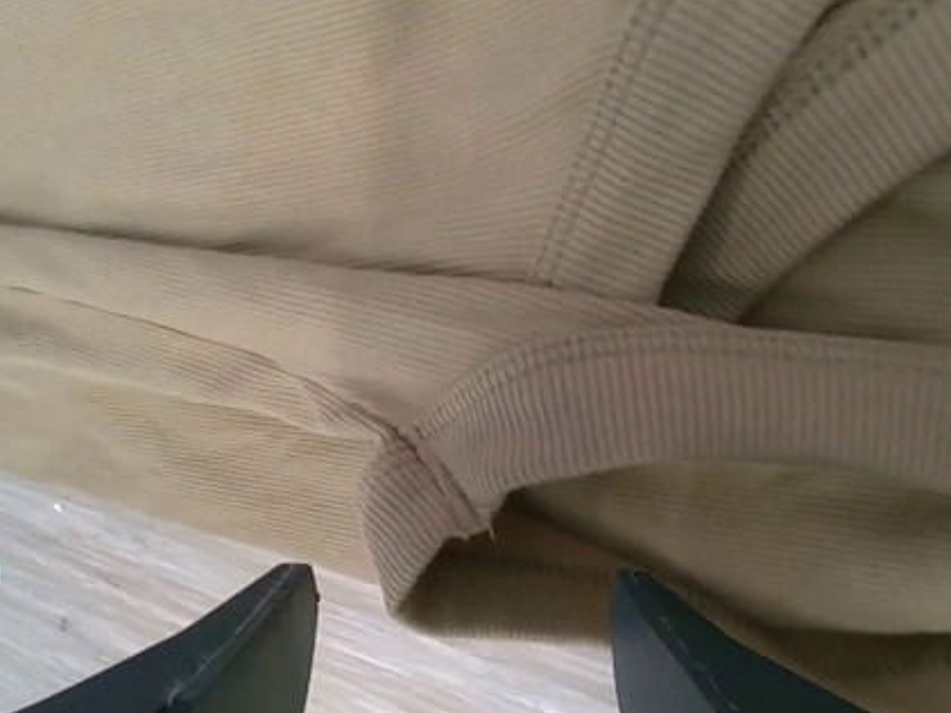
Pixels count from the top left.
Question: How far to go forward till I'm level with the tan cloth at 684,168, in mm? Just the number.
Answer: 55

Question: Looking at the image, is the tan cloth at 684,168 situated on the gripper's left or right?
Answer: right

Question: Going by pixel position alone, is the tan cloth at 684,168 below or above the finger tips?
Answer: above

